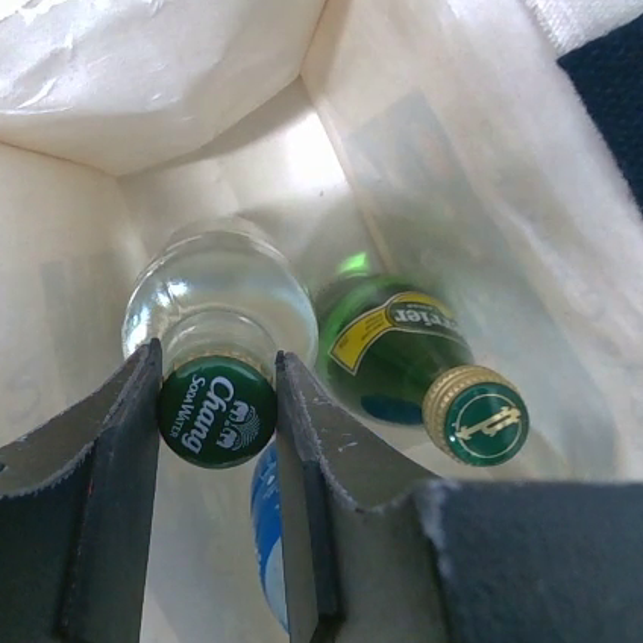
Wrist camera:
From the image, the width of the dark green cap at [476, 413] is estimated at 29 millimetres.
